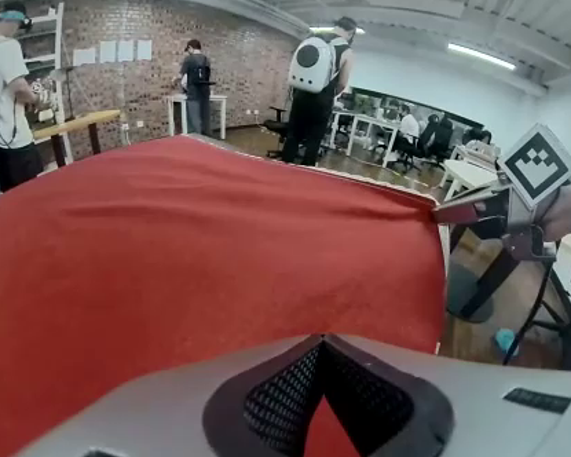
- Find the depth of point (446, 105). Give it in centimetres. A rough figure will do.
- About 333 centimetres.
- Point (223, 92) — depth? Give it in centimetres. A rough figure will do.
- About 375 centimetres.
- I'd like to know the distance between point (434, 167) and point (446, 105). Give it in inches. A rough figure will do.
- About 60 inches.
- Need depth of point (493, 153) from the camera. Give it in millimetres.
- About 1737 millimetres.
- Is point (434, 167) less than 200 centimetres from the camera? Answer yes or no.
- No.
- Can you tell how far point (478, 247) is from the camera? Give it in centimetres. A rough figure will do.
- About 151 centimetres.
